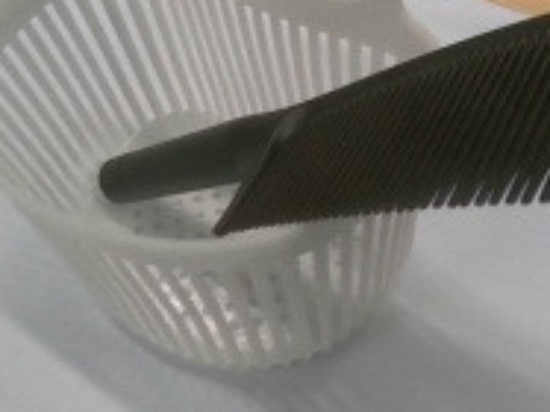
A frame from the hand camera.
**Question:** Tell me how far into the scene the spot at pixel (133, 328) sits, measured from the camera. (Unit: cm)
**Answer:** 21.4 cm

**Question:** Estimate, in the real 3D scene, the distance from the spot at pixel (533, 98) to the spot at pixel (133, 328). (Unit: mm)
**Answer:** 150 mm

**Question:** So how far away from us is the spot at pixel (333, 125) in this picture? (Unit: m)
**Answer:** 0.153 m

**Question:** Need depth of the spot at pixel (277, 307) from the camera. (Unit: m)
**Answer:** 0.170 m

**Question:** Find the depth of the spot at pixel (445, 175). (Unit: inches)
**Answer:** 4.4 in

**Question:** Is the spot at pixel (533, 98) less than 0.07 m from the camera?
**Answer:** nope

